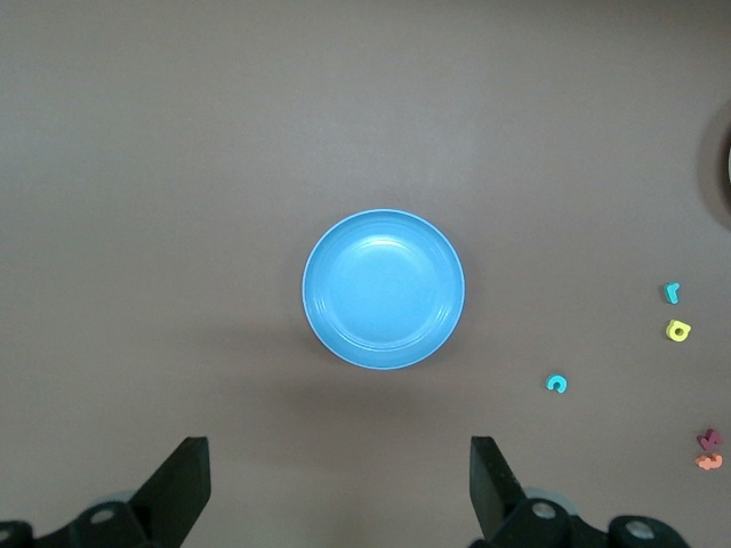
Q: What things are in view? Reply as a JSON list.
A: ["blue plate", "small blue curved piece", "small teal piece", "small yellow piece with a hole", "small dark pink piece", "small orange piece", "black gripper fingers", "partly visible object at the right edge"]
Q: Compute the depth of the spot at pixel (279,222) in camera coordinates. [centimetres]
A: 55.6 cm
Q: Tell me the distance between the camera and the spot at pixel (562,461). [centimetres]
A: 59.2 cm
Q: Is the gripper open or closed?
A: It is open.
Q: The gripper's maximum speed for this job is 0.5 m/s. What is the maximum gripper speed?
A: The maximum gripper speed is 0.5 m/s.
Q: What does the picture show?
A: A black gripper is above a plain grey-brown surface with a round blue plate and a few small colourful pieces to its right.
Q: depth of the spot at pixel (97,72)
[centimetres]
A: 53.4 cm
Q: The blue plate at pixel (385,289): less than 40 cm from camera?
A: no
